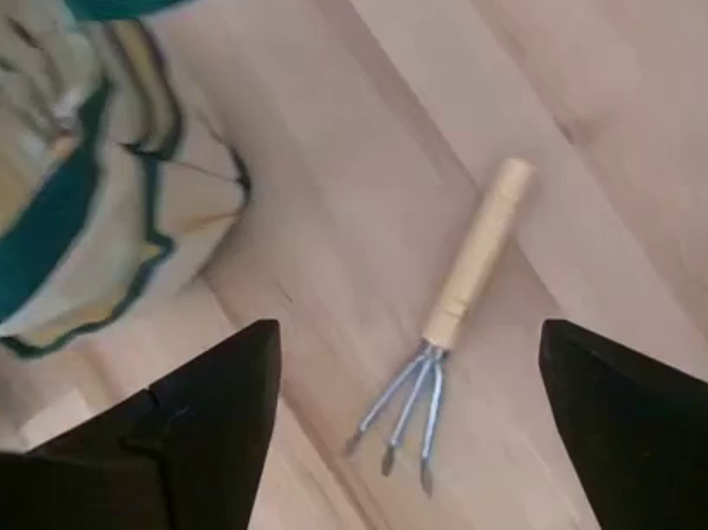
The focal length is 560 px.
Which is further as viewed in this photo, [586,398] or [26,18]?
[26,18]

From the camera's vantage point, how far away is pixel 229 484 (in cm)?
8.0

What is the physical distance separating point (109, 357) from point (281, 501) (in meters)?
0.117

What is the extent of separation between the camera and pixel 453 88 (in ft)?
0.865

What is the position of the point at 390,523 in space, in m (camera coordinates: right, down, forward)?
(0.018, 0.127, 0.275)

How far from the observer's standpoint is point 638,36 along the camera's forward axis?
0.822 feet

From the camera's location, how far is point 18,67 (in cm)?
13.4

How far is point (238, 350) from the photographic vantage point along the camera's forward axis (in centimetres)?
9.1

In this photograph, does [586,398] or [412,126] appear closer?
[586,398]

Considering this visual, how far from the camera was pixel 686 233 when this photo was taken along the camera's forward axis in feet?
0.820

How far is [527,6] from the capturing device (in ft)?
0.844

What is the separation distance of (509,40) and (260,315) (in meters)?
0.179

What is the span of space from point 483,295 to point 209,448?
0.208m

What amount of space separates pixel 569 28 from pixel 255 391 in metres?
0.241

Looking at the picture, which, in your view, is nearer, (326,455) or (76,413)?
(326,455)

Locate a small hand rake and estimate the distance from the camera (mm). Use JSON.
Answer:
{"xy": [447, 322], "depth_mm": 252}

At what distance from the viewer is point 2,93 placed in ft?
0.439

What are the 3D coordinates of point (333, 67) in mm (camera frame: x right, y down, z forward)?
(-10, -97, 272)
